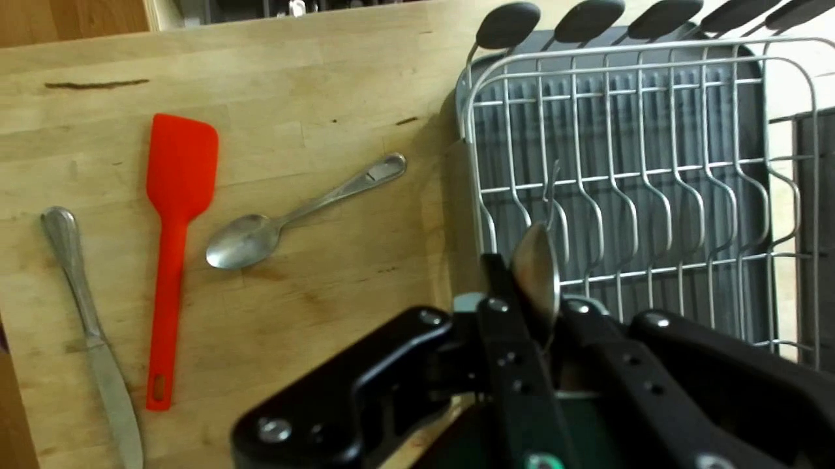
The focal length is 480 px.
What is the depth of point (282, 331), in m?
0.45
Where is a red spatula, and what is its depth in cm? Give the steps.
Position in the image: (184, 137)
Endpoints: (159, 410), (186, 118)
Apparent span = sqrt((186 - 159)^2 + (410 - 118)^2) = 293 px
Real span: about 26.1 cm
Distance = focal length * real span / apparent span = 480 * 26.1 / 293 = 42.8 cm
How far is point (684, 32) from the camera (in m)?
0.41
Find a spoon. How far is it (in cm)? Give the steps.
Position in the image: (244, 243)
Endpoints: (206, 258), (404, 170)
Apparent span = sqrt((404 - 206)^2 + (258 - 170)^2) = 217 px
Real span: about 18.9 cm
Distance = focal length * real span / apparent span = 480 * 18.9 / 217 = 41.8 cm
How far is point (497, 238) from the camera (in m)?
0.43
